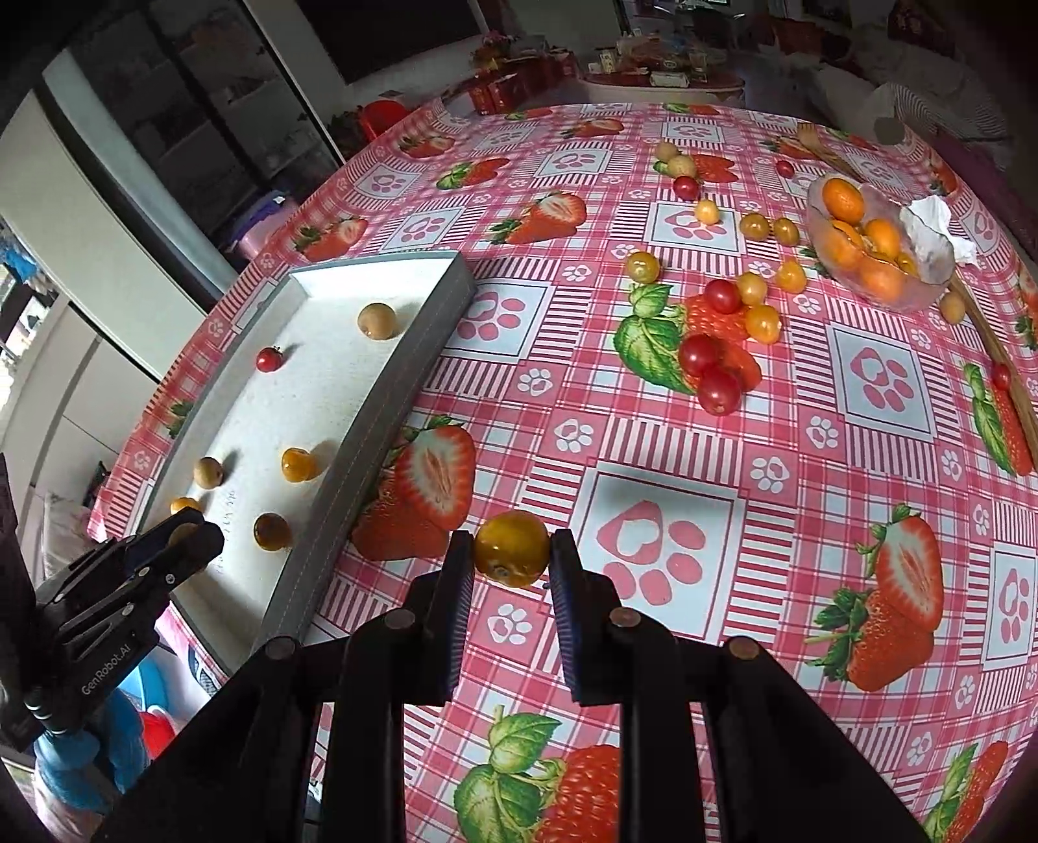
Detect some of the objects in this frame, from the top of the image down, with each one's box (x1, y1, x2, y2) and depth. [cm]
1. red cherry tomato: [672, 176, 700, 202], 25.2 cm
2. white shallow tray: [141, 252, 474, 671], 24.8 cm
3. red cherry tomato: [704, 279, 742, 315], 19.1 cm
4. red cherry tomato: [677, 333, 721, 377], 17.7 cm
5. red cherry tomato: [697, 366, 743, 416], 16.5 cm

